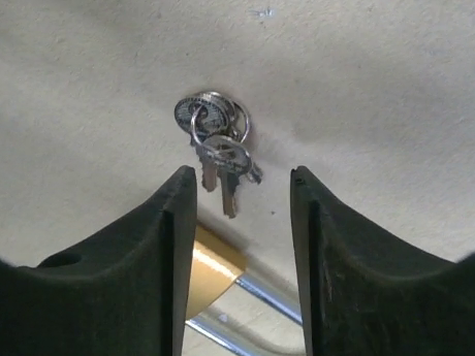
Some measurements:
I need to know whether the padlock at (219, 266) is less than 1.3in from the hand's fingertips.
No
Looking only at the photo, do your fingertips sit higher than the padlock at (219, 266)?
Yes
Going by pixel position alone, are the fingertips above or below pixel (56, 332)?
Above
